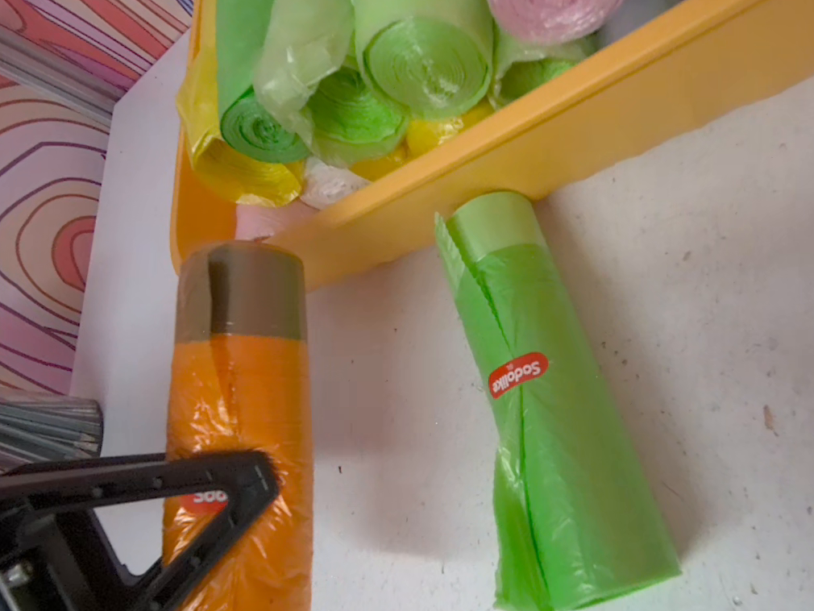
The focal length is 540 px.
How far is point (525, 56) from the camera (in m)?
0.20
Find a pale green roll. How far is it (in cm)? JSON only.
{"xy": [310, 87], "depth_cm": 19.4}
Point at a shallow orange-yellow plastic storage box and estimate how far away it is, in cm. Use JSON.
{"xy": [772, 23], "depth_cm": 14.4}
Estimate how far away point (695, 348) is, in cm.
19.6
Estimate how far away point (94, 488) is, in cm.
16.4
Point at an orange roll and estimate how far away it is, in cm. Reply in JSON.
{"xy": [240, 339], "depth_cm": 18.4}
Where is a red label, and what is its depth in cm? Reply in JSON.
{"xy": [530, 366], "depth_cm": 19.2}
